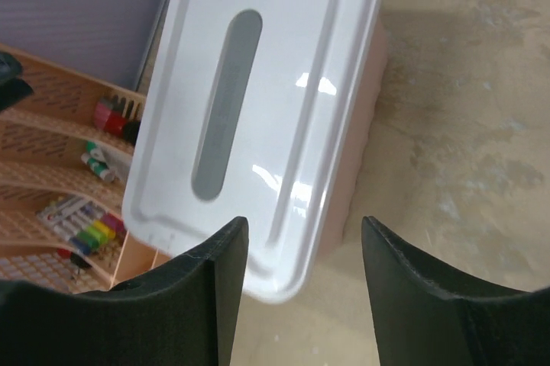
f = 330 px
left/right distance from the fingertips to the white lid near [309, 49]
3 mm to the right
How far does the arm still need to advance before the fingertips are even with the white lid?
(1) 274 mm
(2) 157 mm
2
